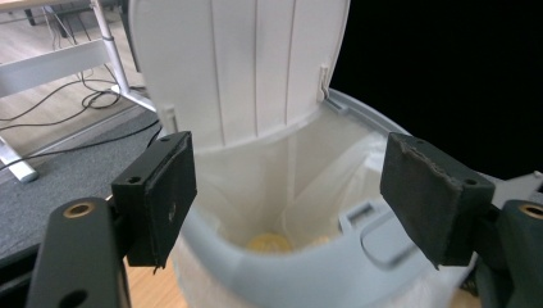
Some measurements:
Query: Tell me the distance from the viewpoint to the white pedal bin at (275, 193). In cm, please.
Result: 29.2
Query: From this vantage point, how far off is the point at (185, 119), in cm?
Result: 20.4
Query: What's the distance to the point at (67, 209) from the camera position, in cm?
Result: 6.8
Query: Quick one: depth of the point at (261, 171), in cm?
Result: 27.1
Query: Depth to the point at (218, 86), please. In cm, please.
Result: 20.5
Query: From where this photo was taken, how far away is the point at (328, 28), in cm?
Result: 22.7
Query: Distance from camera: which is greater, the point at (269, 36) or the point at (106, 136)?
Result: point at (106, 136)
